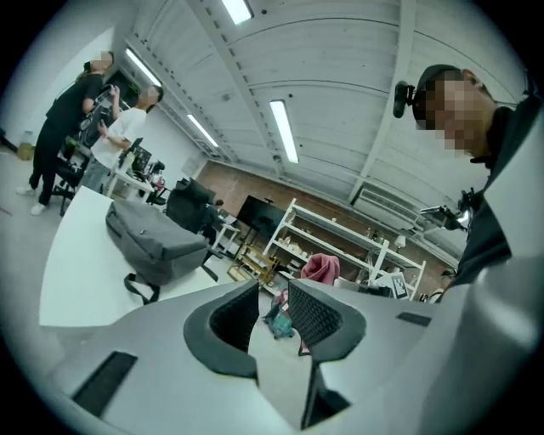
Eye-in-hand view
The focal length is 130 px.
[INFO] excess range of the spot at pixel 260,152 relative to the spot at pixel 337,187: 0.5 m
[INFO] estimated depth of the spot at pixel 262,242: 3.3 m
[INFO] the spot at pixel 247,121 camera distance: 2.5 m
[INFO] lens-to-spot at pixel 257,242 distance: 3.3 m
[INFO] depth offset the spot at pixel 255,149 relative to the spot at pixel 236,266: 0.9 m
